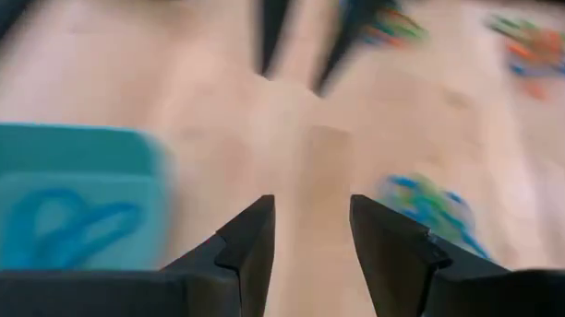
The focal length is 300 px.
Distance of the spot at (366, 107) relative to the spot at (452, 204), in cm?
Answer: Straight line: 12.4 centimeters.
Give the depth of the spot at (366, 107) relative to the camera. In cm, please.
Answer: 30.8 centimeters.
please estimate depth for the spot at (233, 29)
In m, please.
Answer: I'd say 0.335 meters.
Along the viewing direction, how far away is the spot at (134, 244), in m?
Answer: Approximately 0.224 meters.
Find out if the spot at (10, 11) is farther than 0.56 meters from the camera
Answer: no
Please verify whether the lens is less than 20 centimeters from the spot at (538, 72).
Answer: no
